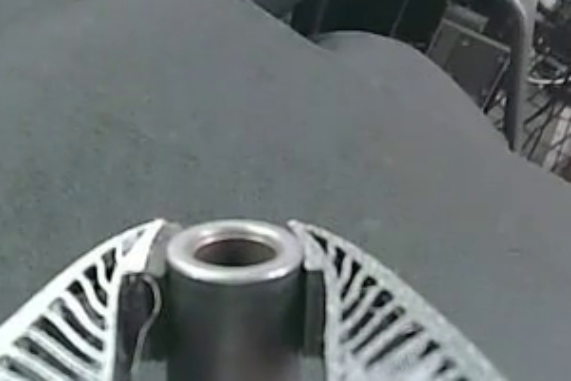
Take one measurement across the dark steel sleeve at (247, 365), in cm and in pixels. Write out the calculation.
Real size ≈ 1.9 cm
Opposite edges: (168, 365), (299, 365)
Apparent size = 299 − 168 = 131 px
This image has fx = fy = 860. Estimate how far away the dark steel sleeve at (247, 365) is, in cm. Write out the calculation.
Depth = focal length × real size ÷ apparent size = 860 × 1.9 ÷ 131 = 12.5 cm
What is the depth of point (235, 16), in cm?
51.5
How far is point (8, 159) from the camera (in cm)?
35.1
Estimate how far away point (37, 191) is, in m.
0.343
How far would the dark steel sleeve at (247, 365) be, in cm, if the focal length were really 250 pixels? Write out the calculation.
Depth = focal length × real size ÷ apparent size = 250 × 1.9 ÷ 131 = 3.6 cm
